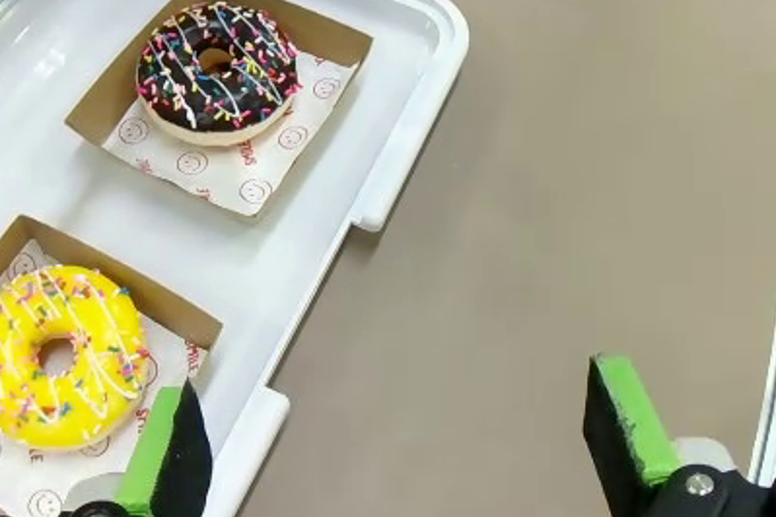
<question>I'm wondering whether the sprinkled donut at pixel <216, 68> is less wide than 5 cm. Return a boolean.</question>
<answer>false</answer>
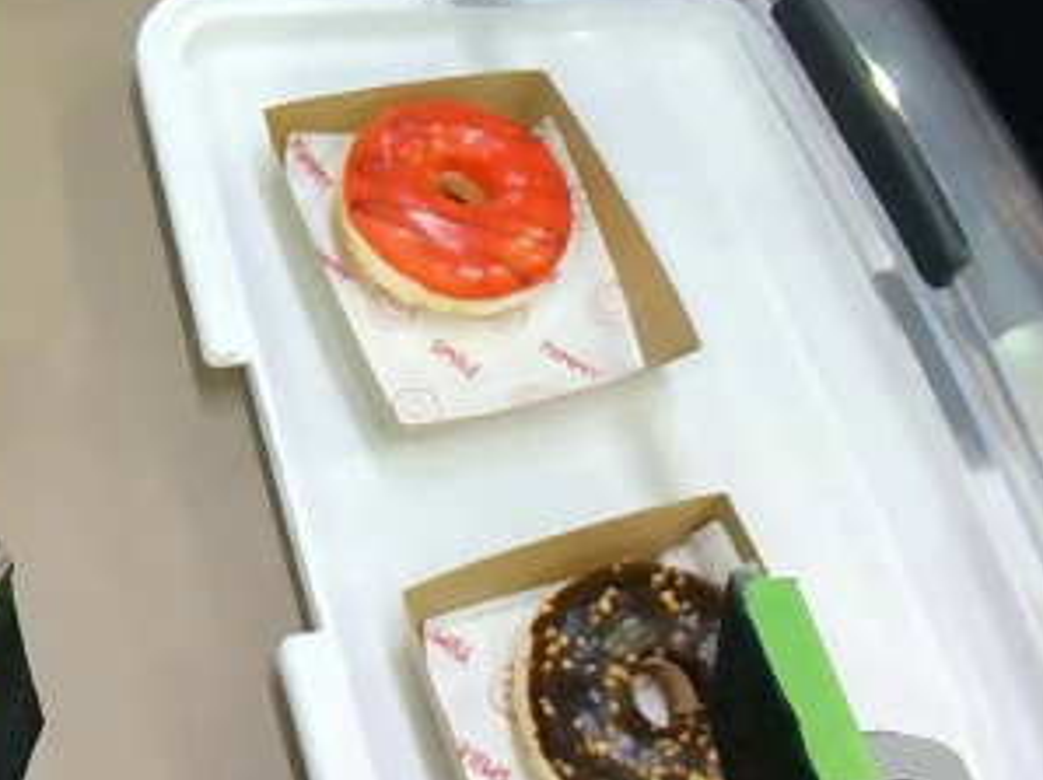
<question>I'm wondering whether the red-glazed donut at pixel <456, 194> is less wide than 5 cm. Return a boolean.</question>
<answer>false</answer>
